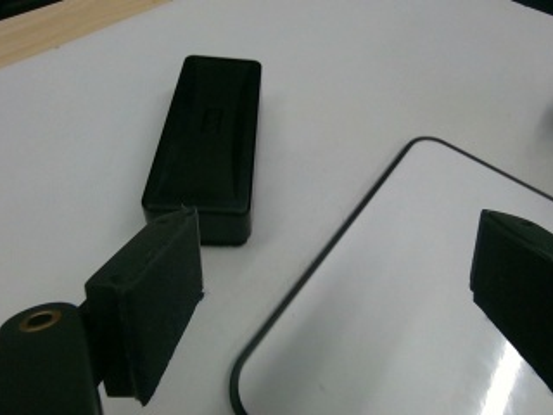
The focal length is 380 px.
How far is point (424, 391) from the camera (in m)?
0.157
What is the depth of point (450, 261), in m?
0.198
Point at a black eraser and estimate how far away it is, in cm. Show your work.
Location: (201, 177)
Endpoints: (158, 146), (254, 153)
Apparent span = √((254 - 158)² + (153 - 146)²) = 96 px
Actual span ≈ 4.8 cm
Depth = focal length × actual span / apparent span = 380 × 4.8 / 96 = 19.0 cm
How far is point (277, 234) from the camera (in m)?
0.200
